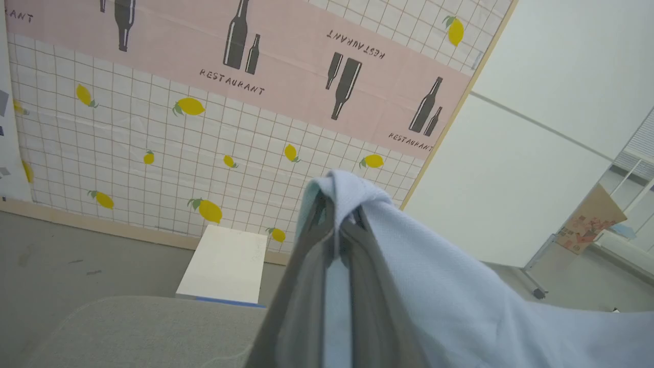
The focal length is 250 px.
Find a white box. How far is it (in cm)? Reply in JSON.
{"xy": [225, 263], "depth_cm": 74.8}
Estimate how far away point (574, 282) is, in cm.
165.0
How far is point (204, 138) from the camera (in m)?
0.721
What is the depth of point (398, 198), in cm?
89.6
